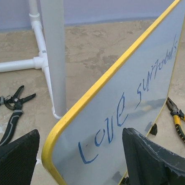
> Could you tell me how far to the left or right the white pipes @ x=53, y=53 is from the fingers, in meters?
Roughly 0.045m to the left.
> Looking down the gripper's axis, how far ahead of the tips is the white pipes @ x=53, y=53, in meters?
The white pipes @ x=53, y=53 is 0.129m ahead.
